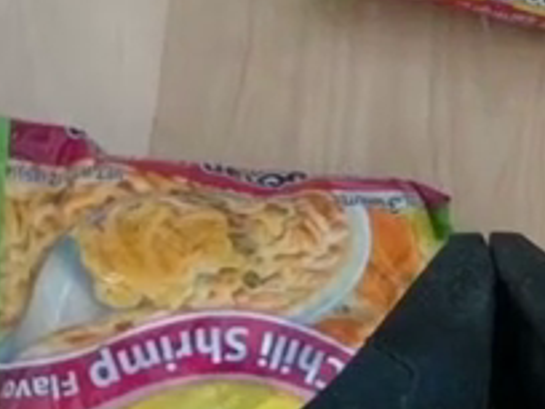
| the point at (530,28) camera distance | 31.8 cm. |
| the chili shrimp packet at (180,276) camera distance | 24.1 cm. |
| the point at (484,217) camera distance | 30.2 cm. |
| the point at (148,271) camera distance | 24.0 cm. |
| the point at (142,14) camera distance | 28.2 cm. |
